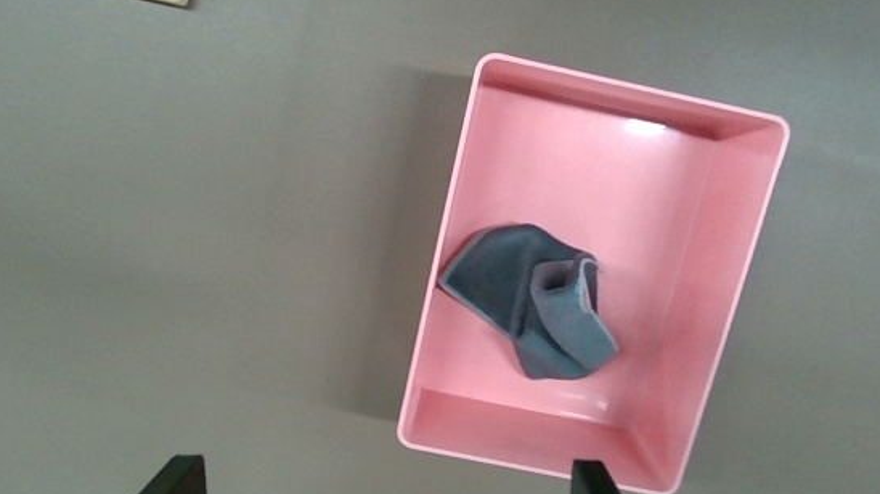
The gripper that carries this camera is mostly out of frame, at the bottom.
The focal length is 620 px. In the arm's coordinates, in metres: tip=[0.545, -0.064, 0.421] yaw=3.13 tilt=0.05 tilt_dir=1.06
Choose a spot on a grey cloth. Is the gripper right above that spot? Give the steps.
Grey cloth: pixel (548, 318)
Going straight down, the gripper lands at: (431, 239)
Offset right in the picture ≈ 0.097 m
Offset up in the picture ≈ -0.056 m
Picture right, in the arm's axes = (cos(yaw), sin(yaw)) = (cos(3.13), sin(3.13)) = (-1.000, 0.012)
Picture up, in the arm's axes = (-sin(yaw), cos(yaw)) = (-0.012, -1.000)
Move = offset right * picture right + offset up * picture up = 0.097 * (-1.000, 0.012) + (-0.056) * (-0.012, -1.000) = (-0.096, 0.057) m
Goal = tip + move = (0.545, -0.064) + (-0.096, 0.057) = (0.449, -0.007) m
Length of the move = sqrt((-0.096)^2 + 0.057^2) = 0.112 m
Lined up (within 0.02 m)? 0.112 >= 0.02, so no
